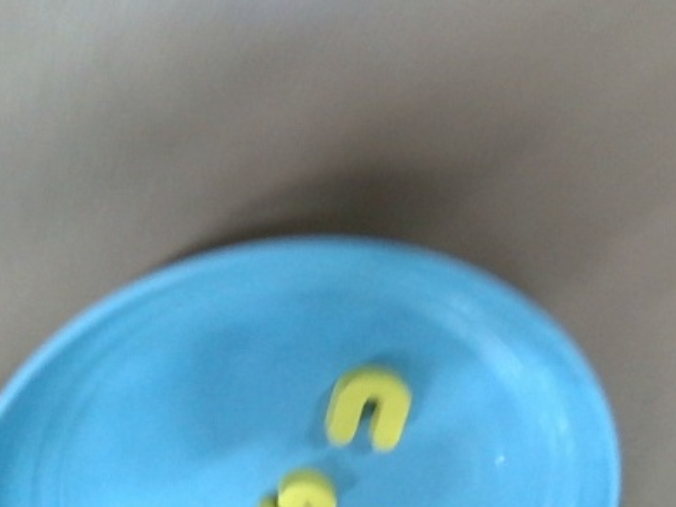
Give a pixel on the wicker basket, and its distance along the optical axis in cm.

This image doesn't seem to have a wicker basket in it.

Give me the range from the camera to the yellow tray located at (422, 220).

I can't find the yellow tray in this picture.

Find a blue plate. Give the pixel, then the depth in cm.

(132, 404), 19.9 cm

